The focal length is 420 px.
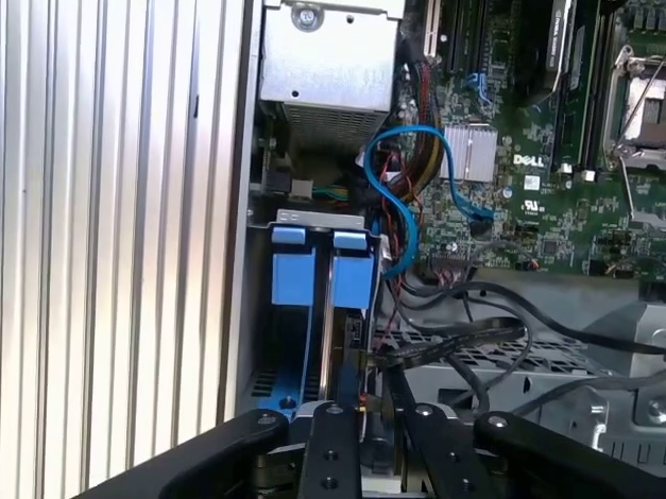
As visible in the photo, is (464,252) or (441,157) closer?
(441,157)

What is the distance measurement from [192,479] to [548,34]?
321 millimetres

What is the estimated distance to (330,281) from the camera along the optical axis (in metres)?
0.215

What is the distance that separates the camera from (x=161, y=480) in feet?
0.258

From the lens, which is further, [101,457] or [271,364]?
[101,457]

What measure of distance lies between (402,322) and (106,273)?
25.8 cm

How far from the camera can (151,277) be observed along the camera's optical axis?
36.3cm

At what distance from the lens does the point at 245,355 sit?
10.12 inches

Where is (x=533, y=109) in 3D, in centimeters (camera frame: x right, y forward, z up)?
(16.7, 34.8, 11.6)

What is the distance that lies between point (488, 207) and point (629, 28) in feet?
0.612

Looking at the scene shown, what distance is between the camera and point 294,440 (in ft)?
0.337

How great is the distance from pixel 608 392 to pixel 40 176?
0.470 metres

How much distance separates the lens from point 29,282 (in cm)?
35.8

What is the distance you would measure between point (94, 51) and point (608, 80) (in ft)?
1.403

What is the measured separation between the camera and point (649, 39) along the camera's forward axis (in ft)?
1.139

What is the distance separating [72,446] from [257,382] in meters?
0.214

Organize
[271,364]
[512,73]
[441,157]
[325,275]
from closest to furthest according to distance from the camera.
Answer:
[325,275]
[441,157]
[271,364]
[512,73]

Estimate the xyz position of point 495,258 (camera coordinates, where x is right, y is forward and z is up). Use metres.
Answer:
(0.139, 0.358, -0.008)

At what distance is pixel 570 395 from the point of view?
0.829ft

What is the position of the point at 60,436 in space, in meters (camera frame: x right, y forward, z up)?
(-0.241, 0.365, -0.165)

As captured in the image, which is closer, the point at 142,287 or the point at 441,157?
the point at 441,157

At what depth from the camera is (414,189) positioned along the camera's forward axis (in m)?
0.294

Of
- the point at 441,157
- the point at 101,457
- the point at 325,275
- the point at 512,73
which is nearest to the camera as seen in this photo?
the point at 325,275
